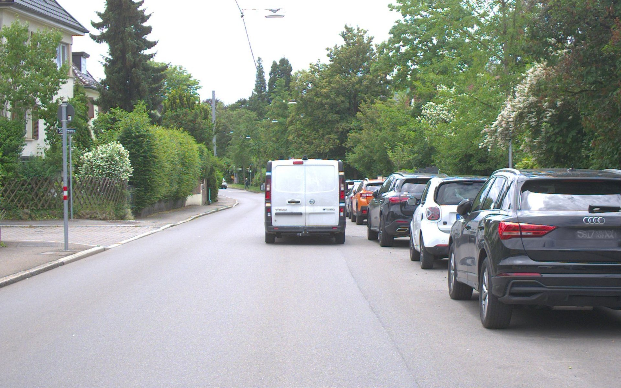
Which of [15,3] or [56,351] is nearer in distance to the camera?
[56,351]

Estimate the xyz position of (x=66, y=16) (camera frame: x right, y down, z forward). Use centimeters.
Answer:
(-942, -668, 4307)

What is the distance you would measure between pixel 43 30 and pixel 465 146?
57.3ft

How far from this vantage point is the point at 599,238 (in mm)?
10210

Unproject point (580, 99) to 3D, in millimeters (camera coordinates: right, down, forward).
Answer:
(4632, -1532, 18870)

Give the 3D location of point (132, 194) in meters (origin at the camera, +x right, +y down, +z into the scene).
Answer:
(-6.12, 0.14, 38.46)

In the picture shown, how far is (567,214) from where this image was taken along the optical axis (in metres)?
10.2

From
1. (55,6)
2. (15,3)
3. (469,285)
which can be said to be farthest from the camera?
(55,6)

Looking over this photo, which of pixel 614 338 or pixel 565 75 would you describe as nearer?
pixel 614 338

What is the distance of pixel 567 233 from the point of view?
10186 millimetres

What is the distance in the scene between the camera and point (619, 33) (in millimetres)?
18022

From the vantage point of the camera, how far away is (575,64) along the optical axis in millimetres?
17620

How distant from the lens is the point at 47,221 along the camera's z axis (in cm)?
3346

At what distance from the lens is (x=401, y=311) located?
1222cm

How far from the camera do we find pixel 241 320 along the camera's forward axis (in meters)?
11.4

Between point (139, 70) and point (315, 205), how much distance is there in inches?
1357

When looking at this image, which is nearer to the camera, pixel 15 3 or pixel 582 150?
pixel 582 150

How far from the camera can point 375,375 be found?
8.29 metres

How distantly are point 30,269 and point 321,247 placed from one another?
24.7 feet

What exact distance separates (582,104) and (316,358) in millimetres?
13809

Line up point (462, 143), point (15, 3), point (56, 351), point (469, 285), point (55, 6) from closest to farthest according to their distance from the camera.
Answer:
point (56, 351) → point (469, 285) → point (462, 143) → point (15, 3) → point (55, 6)

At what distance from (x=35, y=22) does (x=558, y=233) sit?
33.9 meters

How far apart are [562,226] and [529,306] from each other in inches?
31.4
